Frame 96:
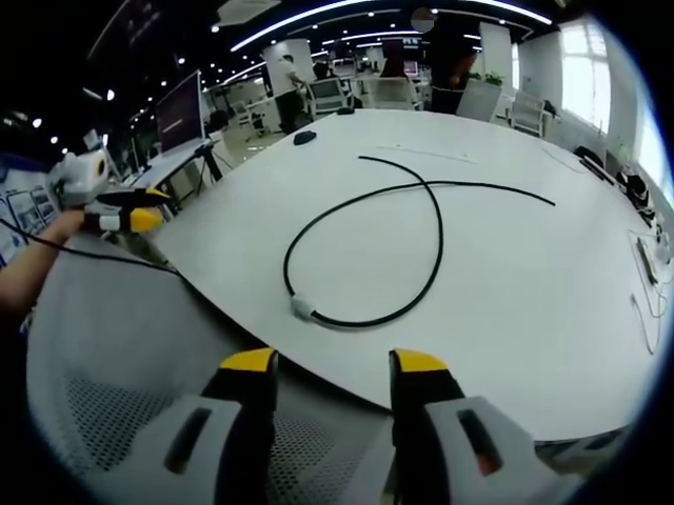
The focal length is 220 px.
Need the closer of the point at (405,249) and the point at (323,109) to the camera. point at (405,249)
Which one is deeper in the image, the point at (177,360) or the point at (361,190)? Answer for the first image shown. point at (361,190)
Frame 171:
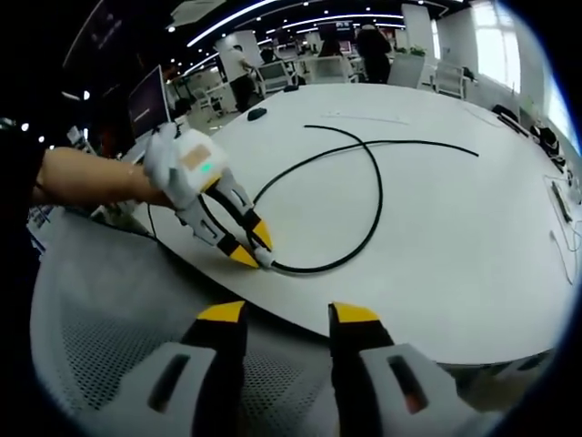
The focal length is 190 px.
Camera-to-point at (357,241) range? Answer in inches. 9.8
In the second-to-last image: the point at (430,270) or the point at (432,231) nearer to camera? point at (430,270)
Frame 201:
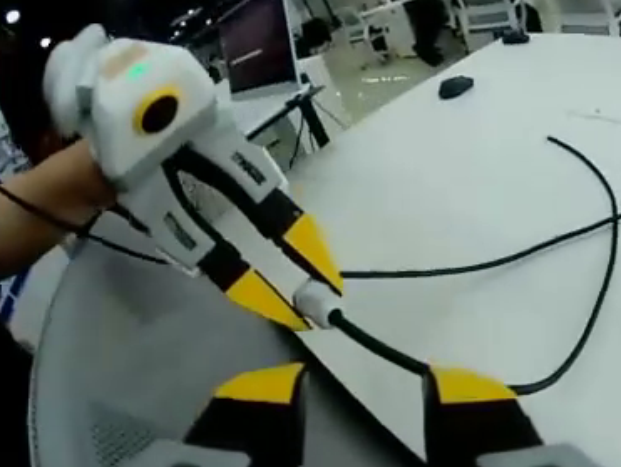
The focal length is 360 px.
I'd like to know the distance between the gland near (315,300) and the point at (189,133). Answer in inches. 4.6
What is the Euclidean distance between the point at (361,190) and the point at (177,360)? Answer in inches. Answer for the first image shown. 17.1
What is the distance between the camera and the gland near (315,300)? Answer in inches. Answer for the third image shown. 7.1
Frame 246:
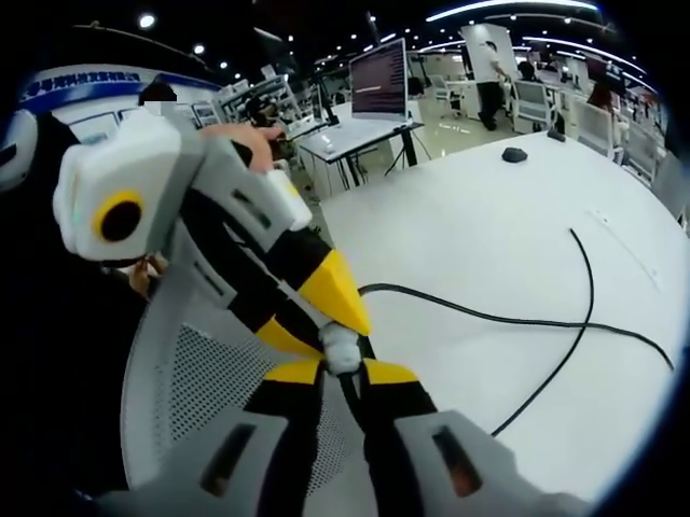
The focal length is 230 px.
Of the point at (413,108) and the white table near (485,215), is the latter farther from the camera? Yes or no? no
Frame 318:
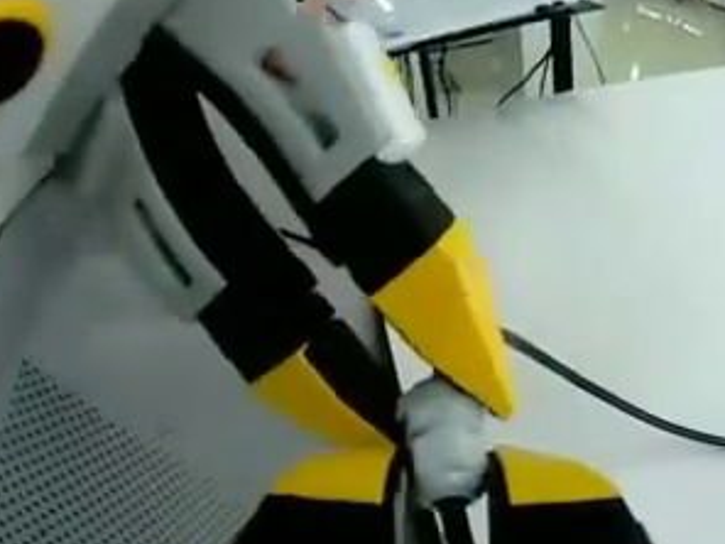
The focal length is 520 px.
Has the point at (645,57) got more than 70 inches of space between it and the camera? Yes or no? yes
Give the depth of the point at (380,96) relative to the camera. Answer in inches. 3.9
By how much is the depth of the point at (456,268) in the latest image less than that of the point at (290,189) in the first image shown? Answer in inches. 14.7
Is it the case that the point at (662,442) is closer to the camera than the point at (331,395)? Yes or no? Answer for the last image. no
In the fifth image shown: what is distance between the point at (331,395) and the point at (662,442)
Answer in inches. 9.7
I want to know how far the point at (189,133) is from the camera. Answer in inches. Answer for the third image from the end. 7.5
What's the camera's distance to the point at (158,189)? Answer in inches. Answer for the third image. 7.5
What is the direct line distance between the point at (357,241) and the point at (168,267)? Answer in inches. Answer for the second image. 13.0
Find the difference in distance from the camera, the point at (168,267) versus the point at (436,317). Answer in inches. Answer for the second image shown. 5.8
